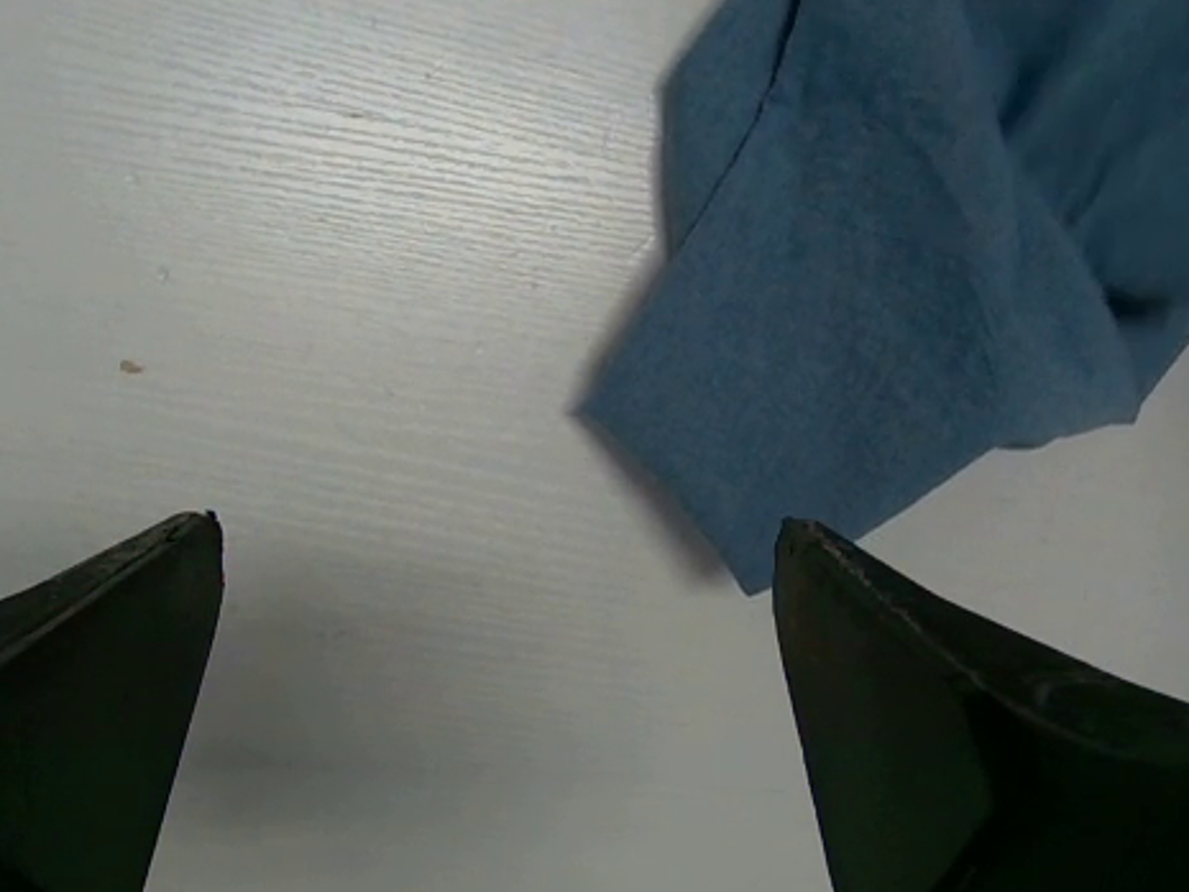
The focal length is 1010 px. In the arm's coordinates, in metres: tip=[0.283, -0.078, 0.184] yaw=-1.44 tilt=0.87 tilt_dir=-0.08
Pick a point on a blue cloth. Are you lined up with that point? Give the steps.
Blue cloth: pixel (1016, 108)
Spot straight below the gripper: (379, 458)
Gap right in the picture ≈ 0.221 m
Gap up in the picture ≈ 0.121 m
Picture right, in the arm's axes = (cos(yaw), sin(yaw)) = (cos(-1.44), sin(-1.44)) = (0.130, -0.991)
Picture up, in the arm's axes = (-sin(yaw), cos(yaw)) = (0.991, 0.130)
Move = gap right × picture right + gap up × picture up = 0.221 × (0.130, -0.991) + 0.121 × (0.991, 0.130) = (0.149, -0.203) m
Goal = tip + move = (0.283, -0.078) + (0.149, -0.203) = (0.432, -0.281) m
Length of the move = √(0.149² + (-0.203)²) = 0.252 m
Lined up (within 0.02 m)? 0.252 ≥ 0.02, so no
